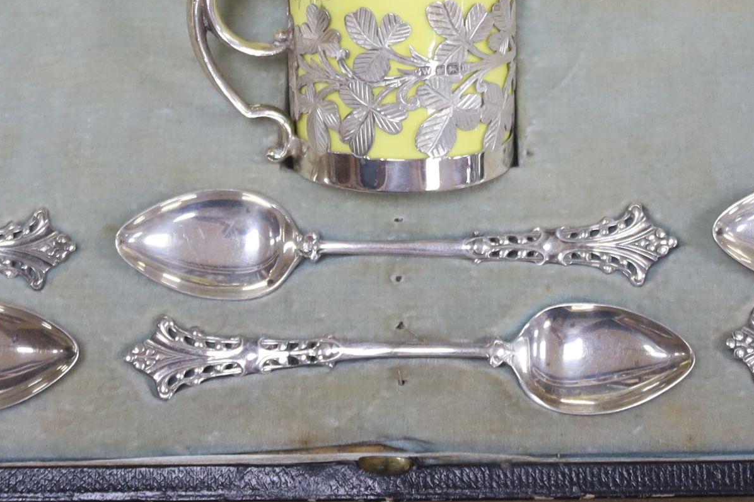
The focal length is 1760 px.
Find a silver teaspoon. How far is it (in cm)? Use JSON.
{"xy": [539, 354], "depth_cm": 31.2}
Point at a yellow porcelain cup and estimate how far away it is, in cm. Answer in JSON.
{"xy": [384, 14], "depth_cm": 29.8}
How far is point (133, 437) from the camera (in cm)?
31.3
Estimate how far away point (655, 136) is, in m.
0.323
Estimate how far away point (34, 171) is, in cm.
32.5
